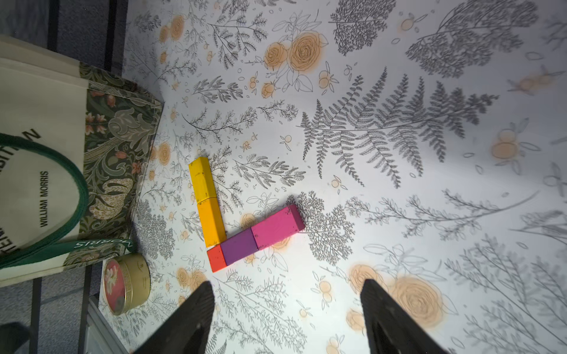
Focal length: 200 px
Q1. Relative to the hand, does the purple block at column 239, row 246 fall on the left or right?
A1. left

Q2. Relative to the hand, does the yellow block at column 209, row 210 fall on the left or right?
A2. left

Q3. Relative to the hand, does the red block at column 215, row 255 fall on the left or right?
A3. left

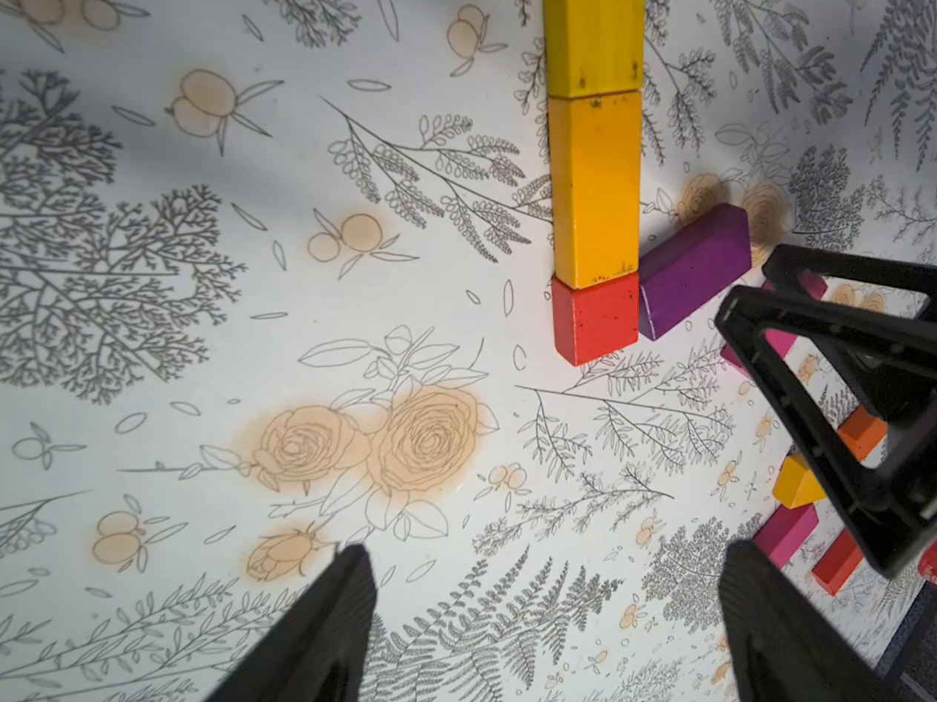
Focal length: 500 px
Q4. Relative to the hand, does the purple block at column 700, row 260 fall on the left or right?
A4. right

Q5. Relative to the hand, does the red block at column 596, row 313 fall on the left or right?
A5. right

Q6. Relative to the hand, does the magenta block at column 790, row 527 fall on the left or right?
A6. right

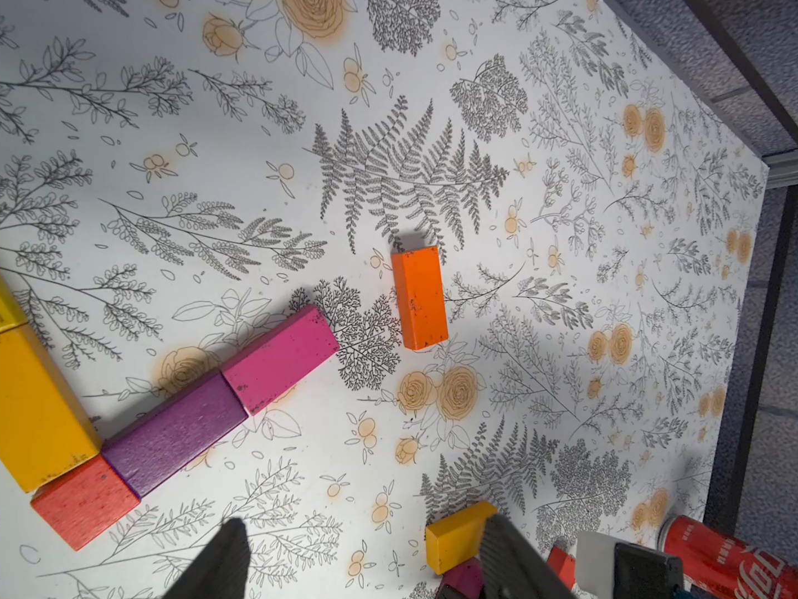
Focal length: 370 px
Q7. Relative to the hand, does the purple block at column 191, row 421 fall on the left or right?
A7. left

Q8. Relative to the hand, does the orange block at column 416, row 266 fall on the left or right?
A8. right

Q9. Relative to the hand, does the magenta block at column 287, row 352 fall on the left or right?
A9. left

